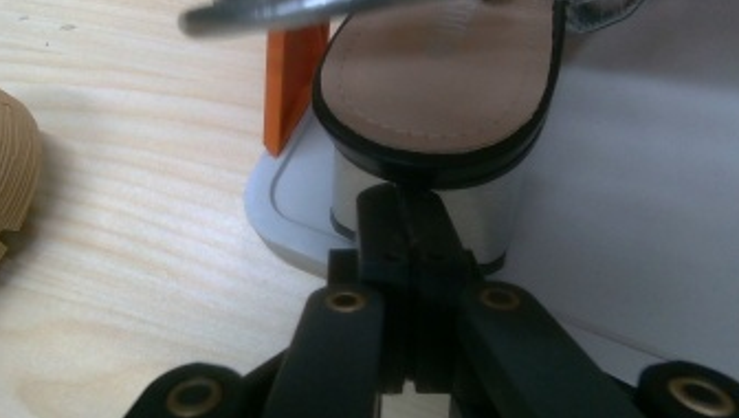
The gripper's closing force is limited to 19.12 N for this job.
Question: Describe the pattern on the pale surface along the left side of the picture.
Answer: Light wood grain

Question: Report the depth value at the silver block-heeled sandal at pixel [436, 91].
Answer: 9.4 cm

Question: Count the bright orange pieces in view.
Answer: One

Question: Tell me the distance between the camera and point [698, 353].
Answer: 12.3 cm

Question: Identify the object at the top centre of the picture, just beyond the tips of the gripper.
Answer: It is the heel end of a block-heeled sandal with a beige insole.

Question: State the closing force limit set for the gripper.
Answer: The gripper's closing force limit is 19.12 N.

